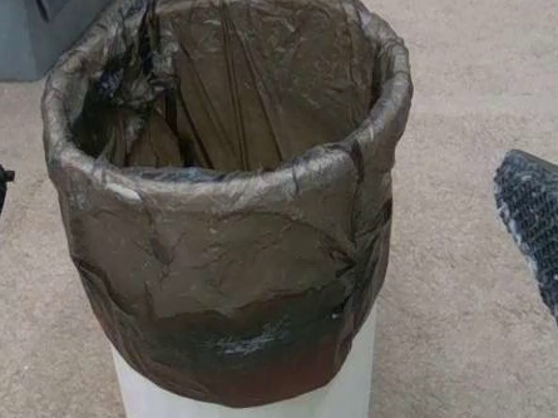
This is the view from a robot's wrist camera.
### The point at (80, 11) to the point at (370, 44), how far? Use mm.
893 millimetres

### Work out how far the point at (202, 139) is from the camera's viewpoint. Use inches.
19.7 inches

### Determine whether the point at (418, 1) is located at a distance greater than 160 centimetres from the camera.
no

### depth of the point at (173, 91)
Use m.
0.481 metres

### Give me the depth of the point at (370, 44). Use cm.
38.7 centimetres

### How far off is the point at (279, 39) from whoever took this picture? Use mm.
480 millimetres

